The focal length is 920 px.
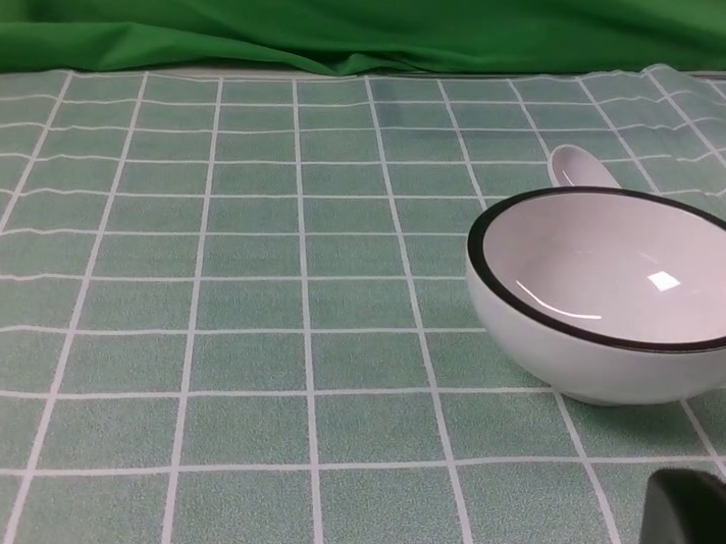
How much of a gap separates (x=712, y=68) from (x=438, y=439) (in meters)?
0.443

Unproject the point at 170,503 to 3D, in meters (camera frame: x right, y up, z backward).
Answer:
(-0.062, -0.075, -0.297)

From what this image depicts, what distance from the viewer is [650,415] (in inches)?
13.61

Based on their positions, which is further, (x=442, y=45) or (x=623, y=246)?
(x=442, y=45)

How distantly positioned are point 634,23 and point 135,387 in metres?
0.448

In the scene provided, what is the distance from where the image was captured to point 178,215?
45.3 cm

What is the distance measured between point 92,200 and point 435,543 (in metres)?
0.265

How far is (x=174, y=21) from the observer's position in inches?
23.86

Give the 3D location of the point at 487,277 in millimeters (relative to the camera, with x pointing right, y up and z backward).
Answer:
(44, -2, -325)

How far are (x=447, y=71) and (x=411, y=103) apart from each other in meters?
0.062

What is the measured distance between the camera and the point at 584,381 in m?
0.310

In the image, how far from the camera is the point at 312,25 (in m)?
0.622

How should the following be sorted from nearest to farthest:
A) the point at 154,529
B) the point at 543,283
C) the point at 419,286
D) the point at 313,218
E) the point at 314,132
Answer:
1. the point at 154,529
2. the point at 543,283
3. the point at 419,286
4. the point at 313,218
5. the point at 314,132

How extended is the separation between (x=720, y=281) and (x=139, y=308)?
0.764 ft

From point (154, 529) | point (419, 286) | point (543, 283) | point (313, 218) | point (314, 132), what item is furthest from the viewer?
point (314, 132)

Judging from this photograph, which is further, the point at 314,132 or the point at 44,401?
the point at 314,132

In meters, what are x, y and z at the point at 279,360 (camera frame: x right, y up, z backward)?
(-0.033, -0.035, -0.362)

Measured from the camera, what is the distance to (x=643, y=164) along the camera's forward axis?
20.56 inches

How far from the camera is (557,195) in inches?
14.93

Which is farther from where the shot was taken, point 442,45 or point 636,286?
point 442,45

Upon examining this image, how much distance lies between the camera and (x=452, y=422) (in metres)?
0.337

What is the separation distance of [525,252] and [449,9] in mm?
306

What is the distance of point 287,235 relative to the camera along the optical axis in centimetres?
44.3
